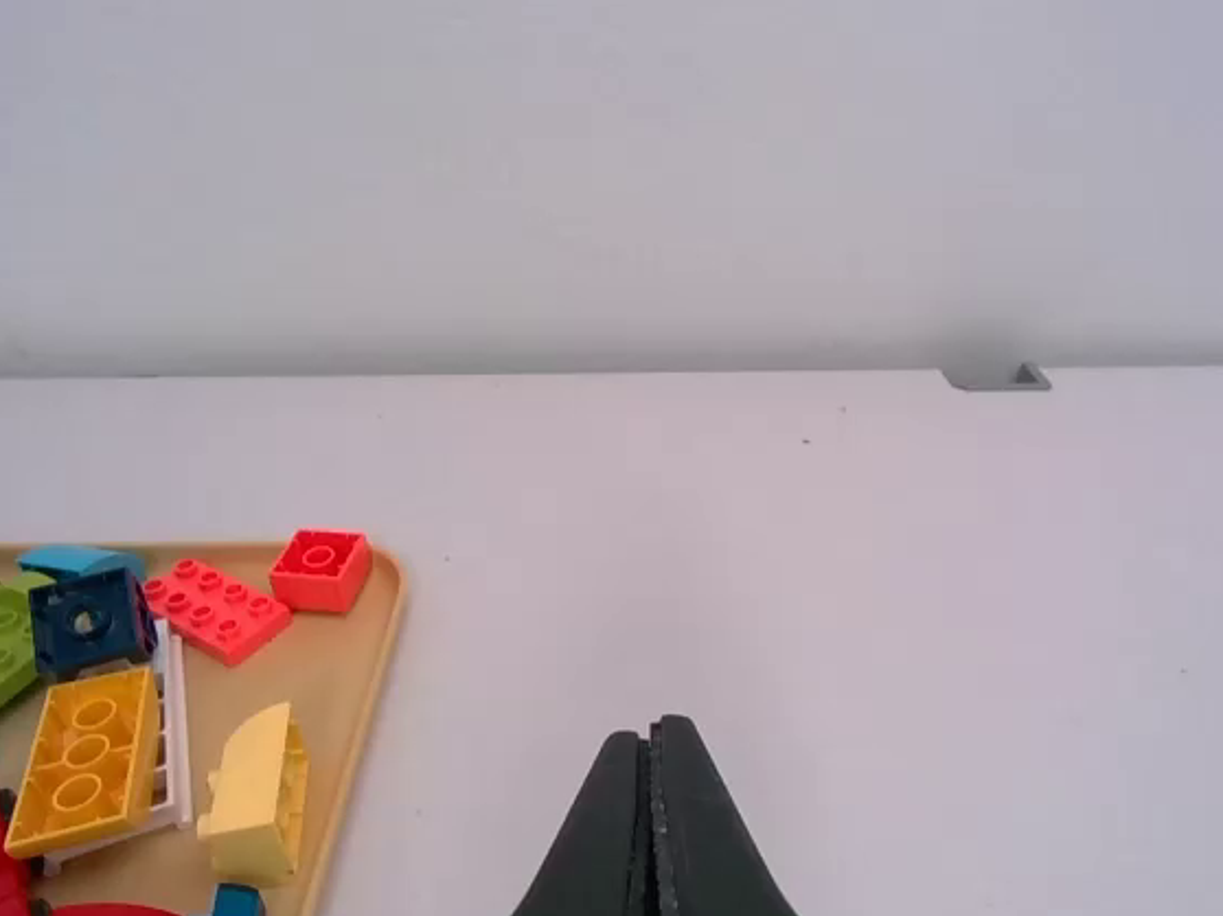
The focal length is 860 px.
- Find the distance between the yellow block and the camera. (in centimeters) Answer in JSON.
- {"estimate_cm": 26.0}
- I want to know how far the tray is from the camera. (in centimeters) Answer in JSON.
- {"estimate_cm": 33.2}
- What is the length of the yellow block at its widest or tallest, whichever is longer, in centimeters? Answer in JSON.
- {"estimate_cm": 5.2}
